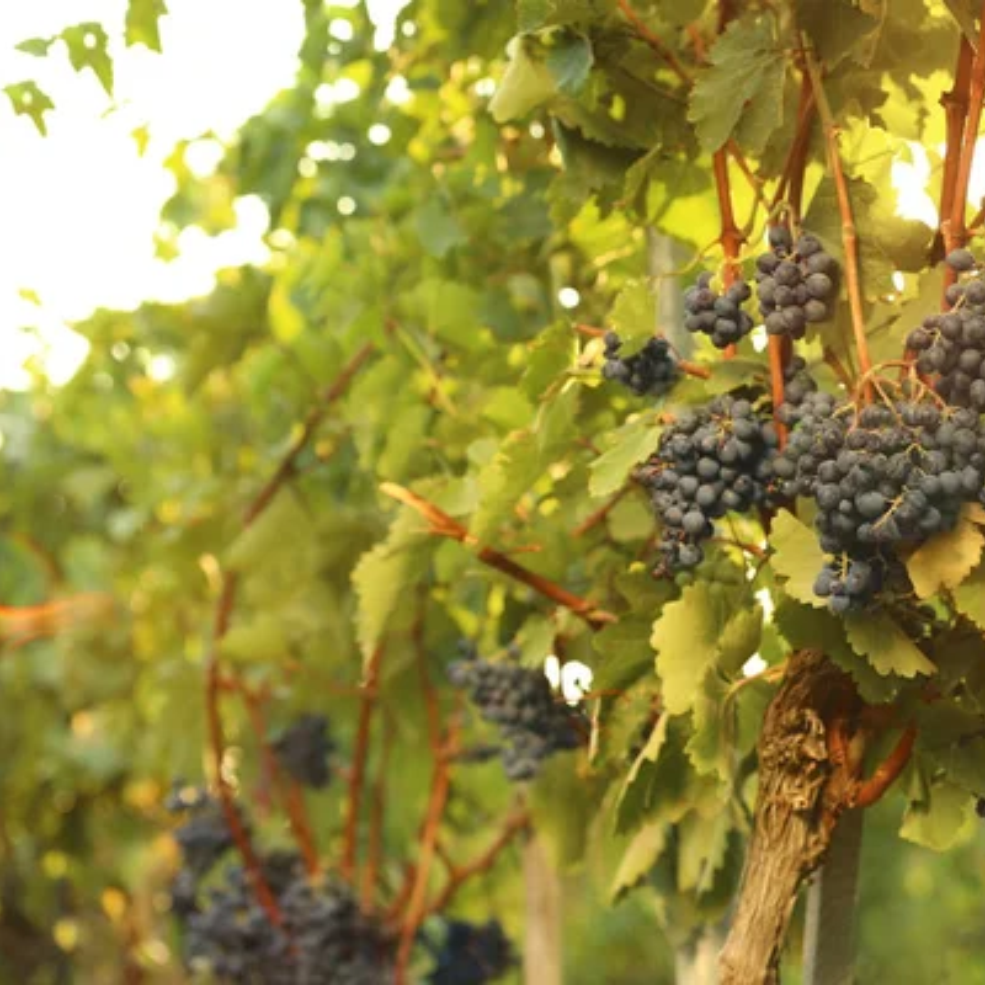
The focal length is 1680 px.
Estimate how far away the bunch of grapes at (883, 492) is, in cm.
97.2
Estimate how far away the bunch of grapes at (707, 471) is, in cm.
112.2
